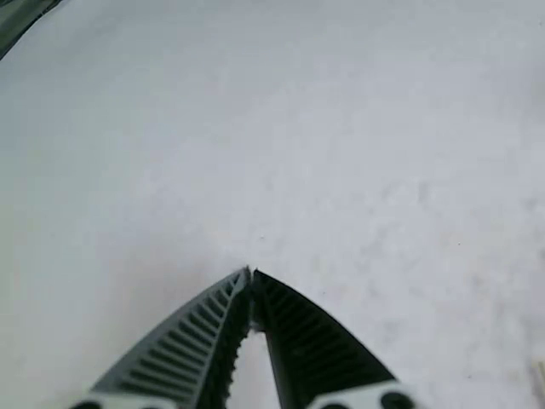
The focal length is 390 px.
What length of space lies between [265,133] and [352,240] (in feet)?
0.284

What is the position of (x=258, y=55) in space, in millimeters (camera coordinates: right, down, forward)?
(-4, -100, 270)

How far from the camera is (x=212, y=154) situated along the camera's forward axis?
0.778 feet

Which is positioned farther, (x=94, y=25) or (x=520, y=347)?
(x=94, y=25)

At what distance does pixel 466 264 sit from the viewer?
181 mm

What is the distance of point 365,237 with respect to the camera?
195 mm

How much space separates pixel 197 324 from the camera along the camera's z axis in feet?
0.341

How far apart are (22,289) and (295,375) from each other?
7.49 inches

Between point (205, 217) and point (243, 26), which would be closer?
point (205, 217)

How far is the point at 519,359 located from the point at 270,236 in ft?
0.396

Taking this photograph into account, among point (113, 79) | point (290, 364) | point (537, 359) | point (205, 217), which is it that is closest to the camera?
point (290, 364)

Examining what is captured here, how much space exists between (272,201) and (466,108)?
12.2cm

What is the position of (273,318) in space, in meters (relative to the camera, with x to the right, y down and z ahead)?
(0.003, 0.034, 0.111)

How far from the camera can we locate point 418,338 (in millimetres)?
170

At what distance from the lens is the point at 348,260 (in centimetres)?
19.1

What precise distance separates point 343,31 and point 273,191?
13.1 cm

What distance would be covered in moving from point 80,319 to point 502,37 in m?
0.296

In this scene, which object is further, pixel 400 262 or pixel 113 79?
pixel 113 79

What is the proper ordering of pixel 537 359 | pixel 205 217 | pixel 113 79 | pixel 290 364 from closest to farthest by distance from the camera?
pixel 290 364
pixel 537 359
pixel 205 217
pixel 113 79

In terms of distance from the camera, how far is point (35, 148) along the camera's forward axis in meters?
0.268

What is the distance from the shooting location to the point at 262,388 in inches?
6.66

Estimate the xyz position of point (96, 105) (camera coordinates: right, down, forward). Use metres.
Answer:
(-0.119, -0.067, 0.278)

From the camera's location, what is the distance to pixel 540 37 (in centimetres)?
23.6
